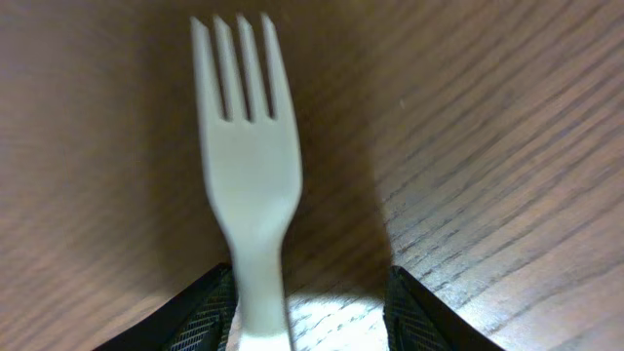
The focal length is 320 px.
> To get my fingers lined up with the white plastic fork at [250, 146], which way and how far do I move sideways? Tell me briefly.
It's 1.5 centimetres left.
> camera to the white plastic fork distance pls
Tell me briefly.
8.4 centimetres.
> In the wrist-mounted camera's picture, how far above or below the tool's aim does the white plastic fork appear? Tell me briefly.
Around 4.3 centimetres up, I think.
